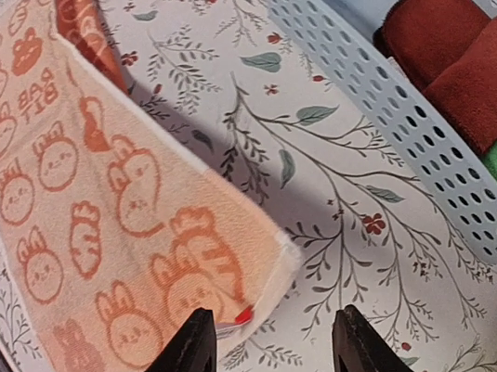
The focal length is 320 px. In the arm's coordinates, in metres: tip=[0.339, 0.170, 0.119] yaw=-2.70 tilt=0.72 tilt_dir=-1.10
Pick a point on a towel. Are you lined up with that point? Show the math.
Towel: at (479, 94)
Going straight down, the gripper lands at: (278, 293)
Gap right in the picture ≈ 0.132 m
Gap up in the picture ≈ 0.107 m
Picture right, in the arm's axes = (cos(yaw), sin(yaw)) = (cos(-2.70), sin(-2.70)) = (-0.904, -0.427)
Picture up, in the arm's axes = (-sin(yaw), cos(yaw)) = (0.427, -0.904)
Move = gap right * picture right + gap up * picture up = 0.132 * (-0.904, -0.427) + 0.107 * (0.427, -0.904) = (-0.074, -0.153) m
Goal = tip + move = (0.339, 0.170) + (-0.074, -0.153) = (0.265, 0.017) m
Length of the move = sqrt((-0.074)^2 + (-0.153)^2) = 0.170 m
Lined up (within 0.02 m)? 0.170 >= 0.02, so no
